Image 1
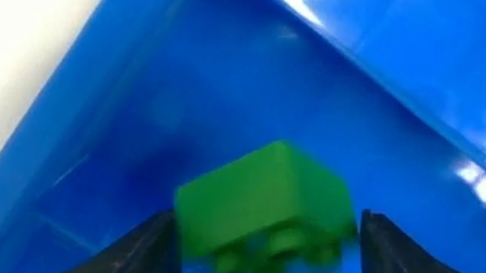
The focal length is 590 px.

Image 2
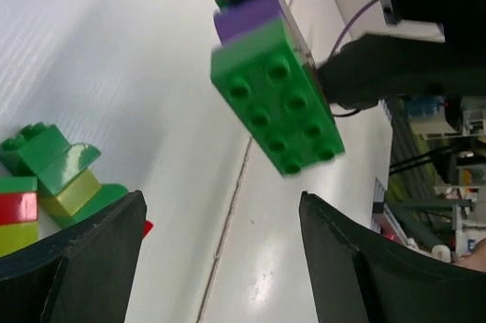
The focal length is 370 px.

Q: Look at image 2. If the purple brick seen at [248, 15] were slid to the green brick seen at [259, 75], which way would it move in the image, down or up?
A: Down.
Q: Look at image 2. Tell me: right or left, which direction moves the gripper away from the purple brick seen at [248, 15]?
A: Left.
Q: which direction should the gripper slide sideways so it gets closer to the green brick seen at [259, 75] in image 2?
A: Right.
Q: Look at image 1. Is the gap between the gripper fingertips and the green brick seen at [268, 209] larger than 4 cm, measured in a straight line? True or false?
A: False.
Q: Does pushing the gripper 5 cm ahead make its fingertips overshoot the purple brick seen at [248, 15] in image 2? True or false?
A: False.
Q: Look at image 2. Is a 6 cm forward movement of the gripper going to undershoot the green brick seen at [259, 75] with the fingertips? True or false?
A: False.
